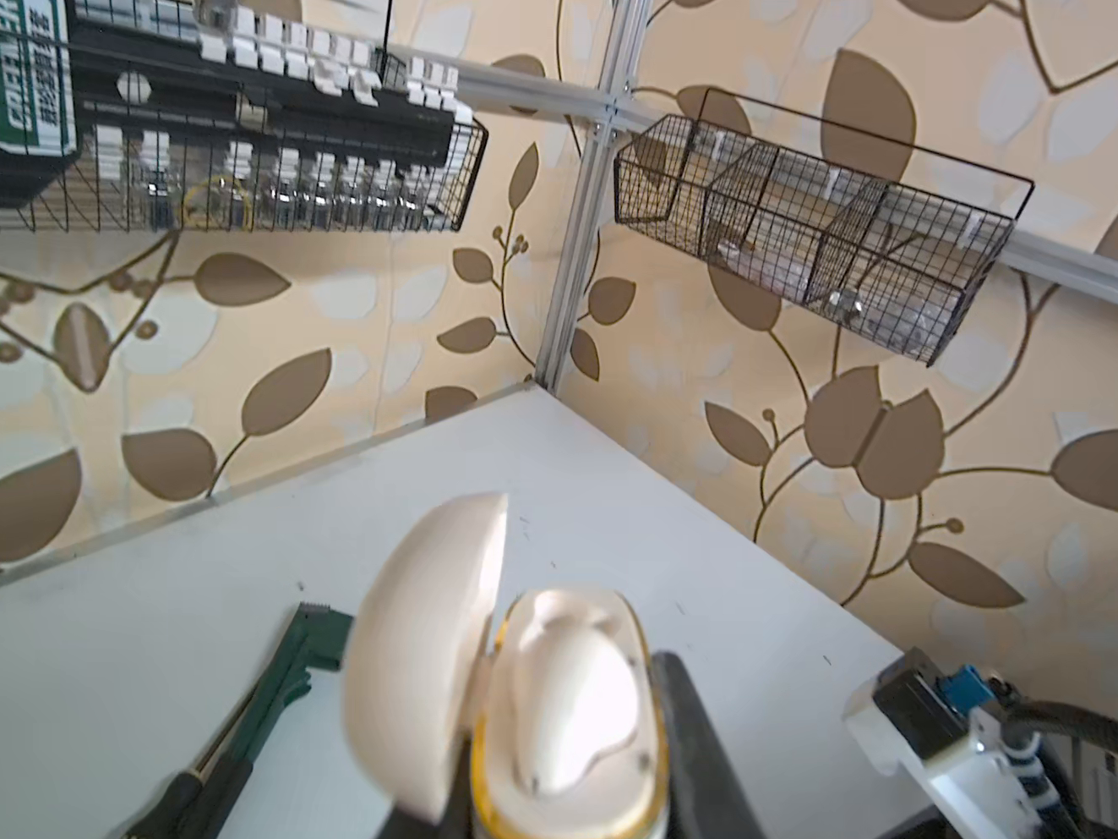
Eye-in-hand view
Width of the lid located at (418, 637) please.

1.7 centimeters

Camera-to-cream-white charging case located at (553, 708) range?

6.5 centimeters

